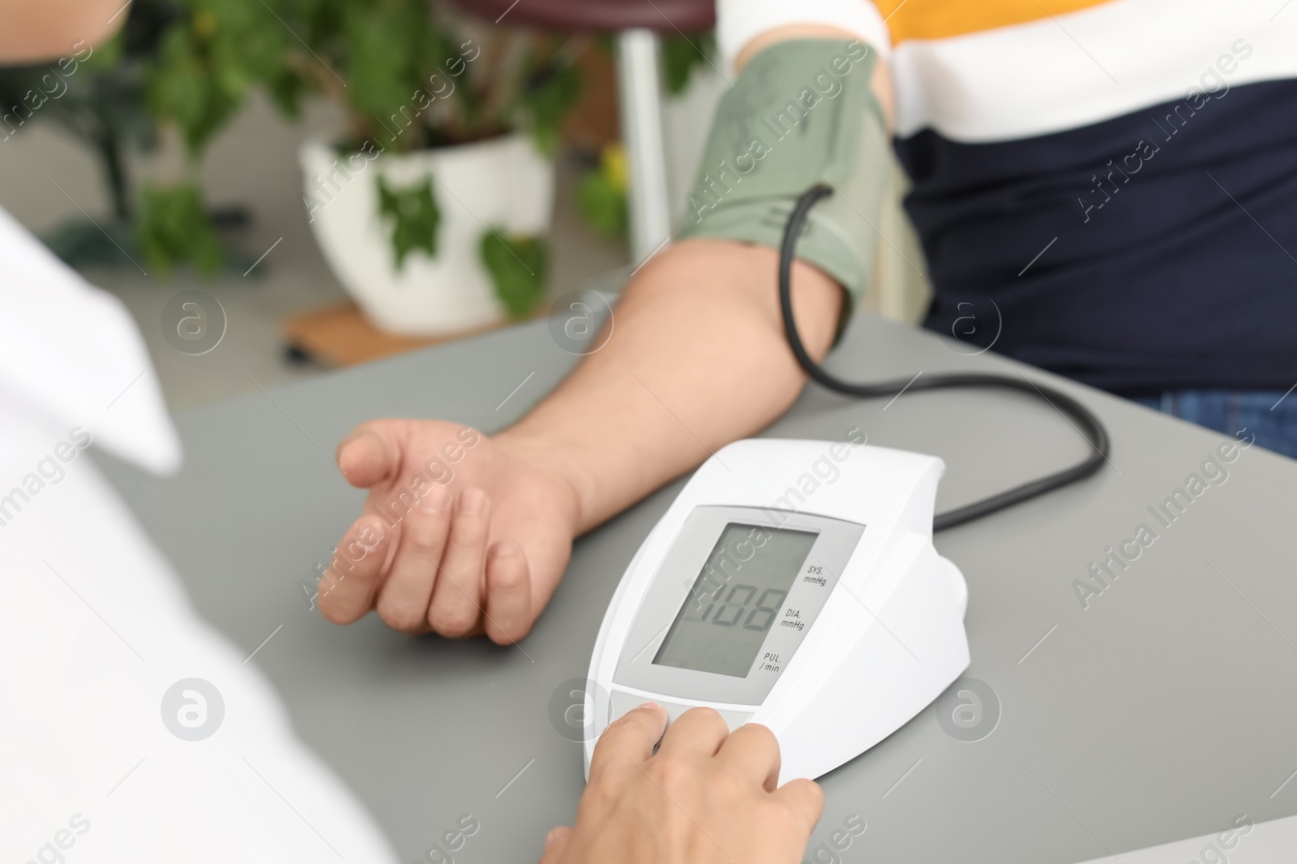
What's the depth of the navy blue shirt @ (1208, 237) in this frame? A rough figure will do. Tell me briefly.
Answer: Roughly 108 cm from the viewpoint.
Compute the depth of the blood pressure monitor in camera coordinates. A rough figure will do. Tell me briefly.
Answer: Looks like 73 cm.
Straight-line distance, the blood pressure monitor @ (789, 600) to the navy blue shirt @ (1208, 237)? A rough figure will do. Tell me briefly.
Answer: Roughly 47 cm.
Please tell me the depth of the white flower pot as seen from the camera. A rough figure will do. Tell me briefly.
Answer: About 221 cm from the camera.
the depth at pixel (1229, 465)? A rough figure will do. Tell me briefly.
Answer: Roughly 86 cm.
Determine the distance from the white flower pot @ (462, 225) to pixel (1000, 551). A rough figure will do. Answer in a sentence.
Answer: My estimate is 151 cm.
Estimate, in the real 3D scene, the distance from pixel (1289, 483) to pixel (566, 582). A rough figure will do. Tell me briefly.
Answer: approx 33 cm
